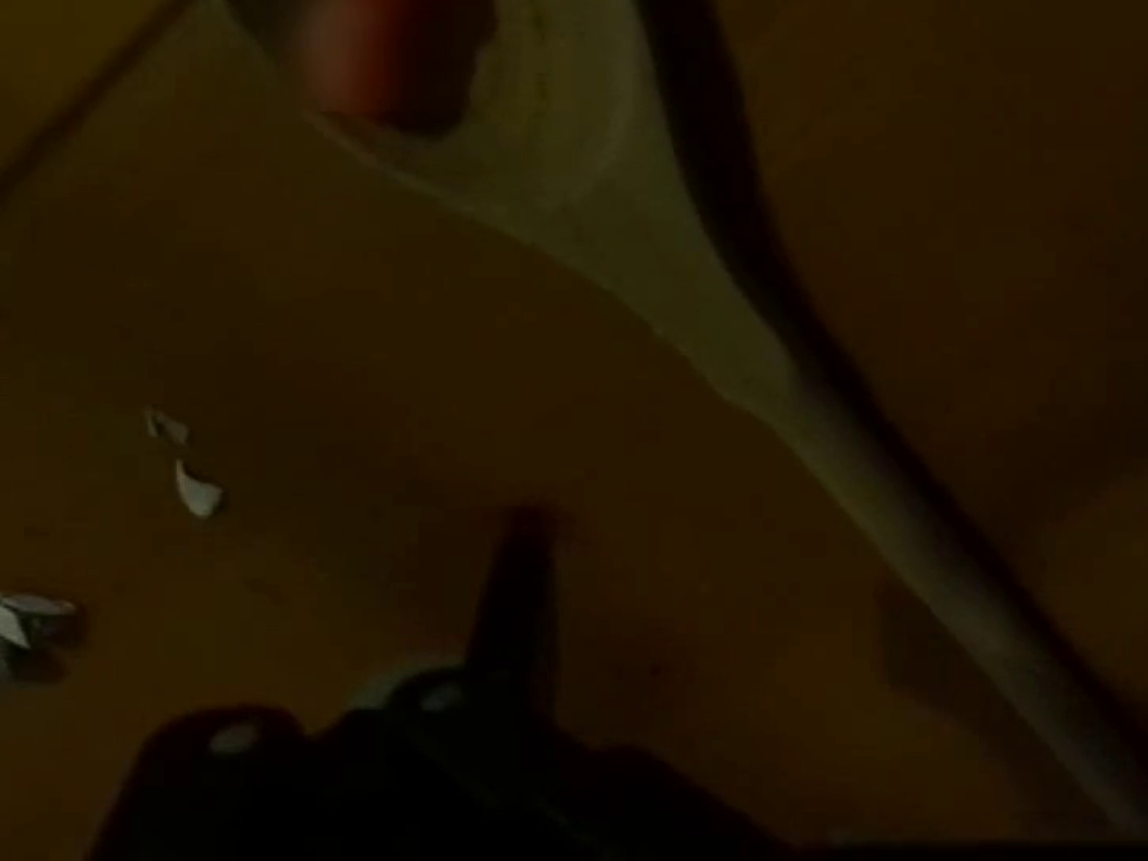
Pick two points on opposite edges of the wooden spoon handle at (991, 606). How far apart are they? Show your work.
Actual span ≈ 1.4 cm
Edge pixels: (955, 638), (1013, 588)
Span in pixels = √((1013 − 955)² + (638 − 588)²) = 77 px
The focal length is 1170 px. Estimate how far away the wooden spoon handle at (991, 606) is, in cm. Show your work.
Depth = focal length × actual span / span in pixels = 1170 × 1.4 / 77 = 21.3 cm
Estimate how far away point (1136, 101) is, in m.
0.17
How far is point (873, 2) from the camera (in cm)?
16.6
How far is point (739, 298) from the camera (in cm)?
17.8
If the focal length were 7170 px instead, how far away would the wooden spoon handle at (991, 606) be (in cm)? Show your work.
Depth = focal length × actual span / span in pixels = 7170 × 1.4 / 77 = 130.4 cm
